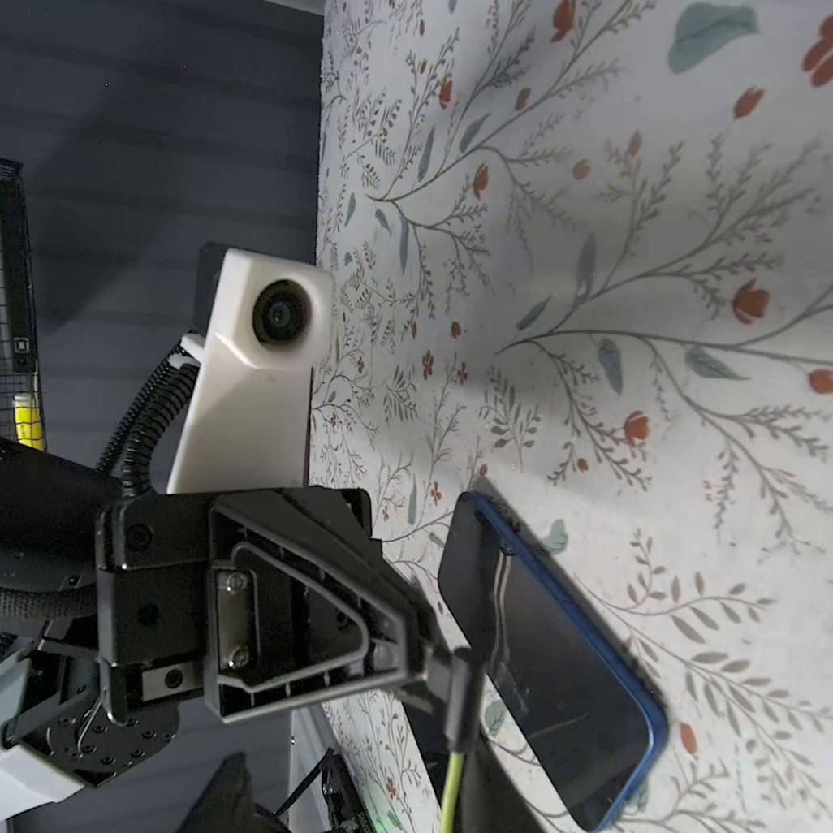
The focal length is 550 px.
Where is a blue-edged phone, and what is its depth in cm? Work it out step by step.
Location: (586, 710)
Edges: (458, 500), (633, 788)
Span in pixels = √((633 - 458)² + (788 - 500)²) = 337 px
True span ≈ 14.4 cm
Depth = focal length × true span / span in pixels = 550 × 14.4 / 337 = 23.5 cm
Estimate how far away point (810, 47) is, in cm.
14.4
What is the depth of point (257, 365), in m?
0.165
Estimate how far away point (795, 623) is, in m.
0.152
